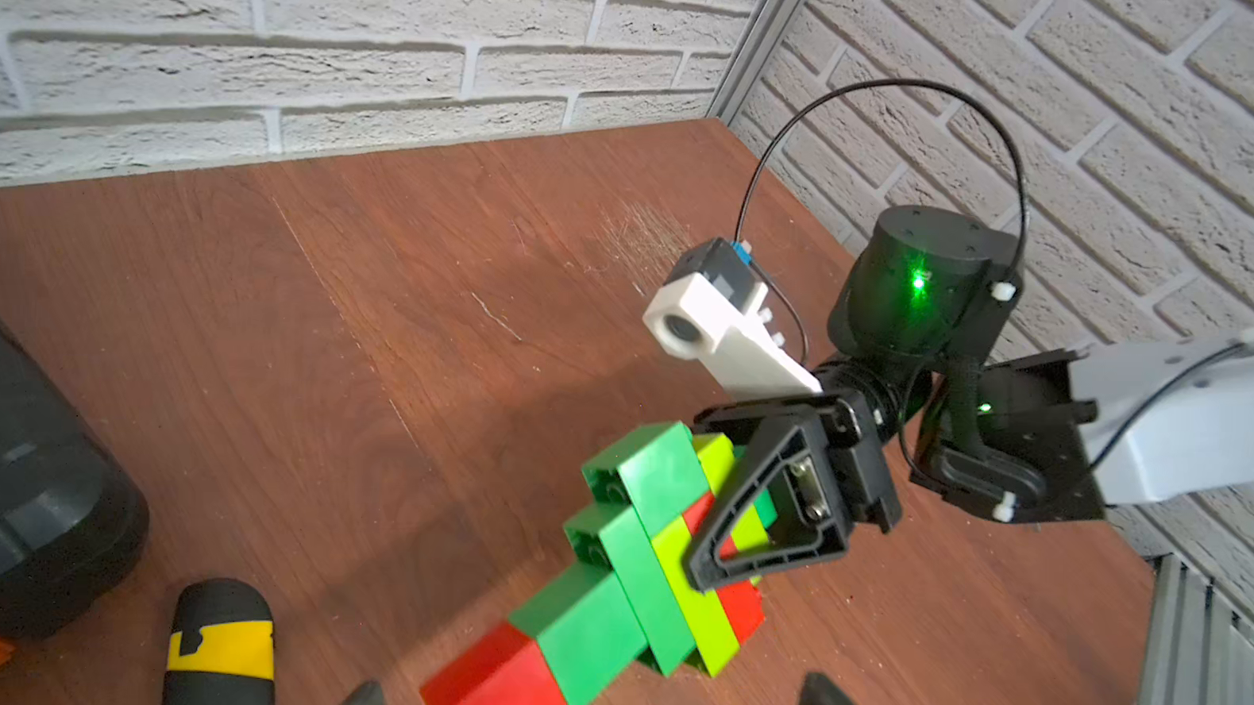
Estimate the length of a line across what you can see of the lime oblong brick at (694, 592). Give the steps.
Real span ≈ 6.4 cm
Endpoints: (666, 527), (725, 664)
Span in pixels = √((725 − 666)² + (664 − 527)²) = 149 px
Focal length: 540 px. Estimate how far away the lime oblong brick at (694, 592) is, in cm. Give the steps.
Distance = focal length × real span / span in pixels = 540 × 6.4 / 149 = 23.2 cm
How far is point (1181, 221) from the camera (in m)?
0.495
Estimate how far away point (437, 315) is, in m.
0.384
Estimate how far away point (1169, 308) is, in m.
0.518
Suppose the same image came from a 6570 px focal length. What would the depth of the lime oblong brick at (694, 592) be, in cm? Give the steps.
Distance = focal length × real span / span in pixels = 6570 × 6.4 / 149 = 282.2 cm
